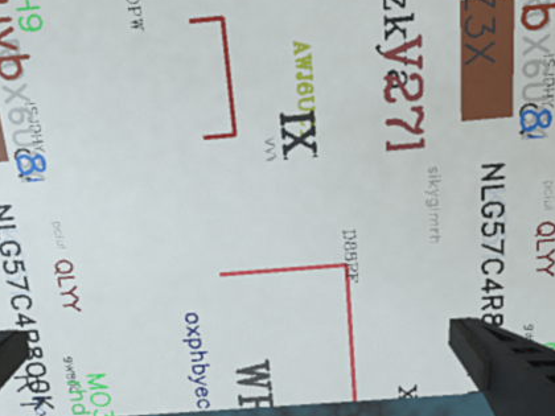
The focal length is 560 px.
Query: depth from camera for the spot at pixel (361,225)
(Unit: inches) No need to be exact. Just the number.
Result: 9
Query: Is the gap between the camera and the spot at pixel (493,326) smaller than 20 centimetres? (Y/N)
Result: Y
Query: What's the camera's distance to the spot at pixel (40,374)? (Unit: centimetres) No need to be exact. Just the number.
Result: 24
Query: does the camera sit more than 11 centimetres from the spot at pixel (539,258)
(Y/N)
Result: Y
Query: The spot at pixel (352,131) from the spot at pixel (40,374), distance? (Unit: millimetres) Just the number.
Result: 165
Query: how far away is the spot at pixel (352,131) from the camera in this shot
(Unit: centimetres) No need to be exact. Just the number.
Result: 21
